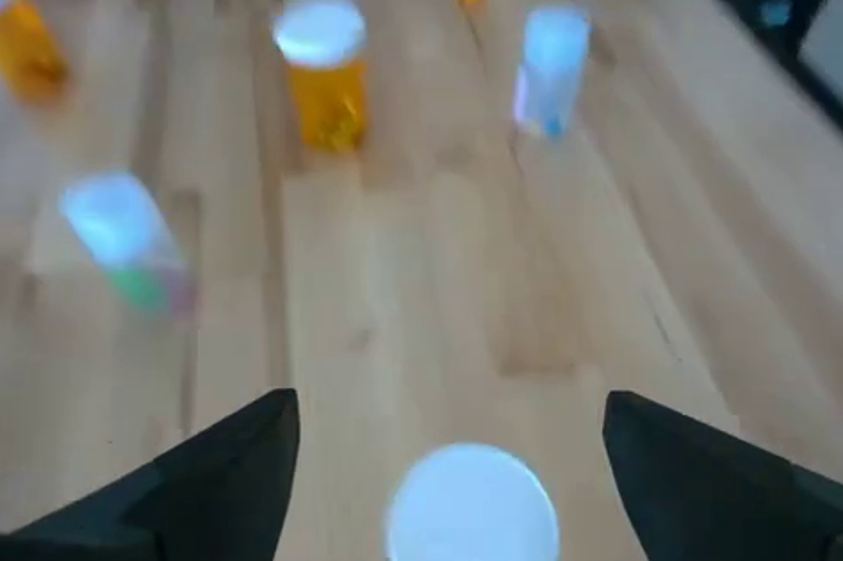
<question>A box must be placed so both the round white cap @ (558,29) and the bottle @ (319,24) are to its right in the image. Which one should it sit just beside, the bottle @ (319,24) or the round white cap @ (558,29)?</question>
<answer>The bottle</answer>
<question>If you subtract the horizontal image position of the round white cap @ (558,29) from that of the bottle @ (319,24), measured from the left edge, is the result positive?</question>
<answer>No</answer>
